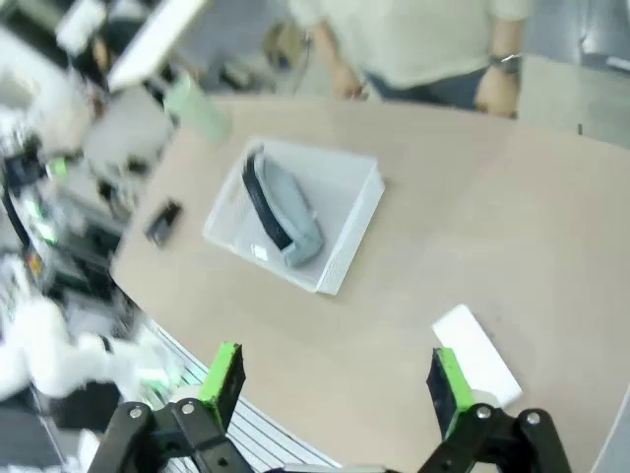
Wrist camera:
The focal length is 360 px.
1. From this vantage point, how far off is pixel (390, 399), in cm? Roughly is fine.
45cm
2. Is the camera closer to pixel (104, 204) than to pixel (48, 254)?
nope
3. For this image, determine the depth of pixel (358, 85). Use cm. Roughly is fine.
72cm
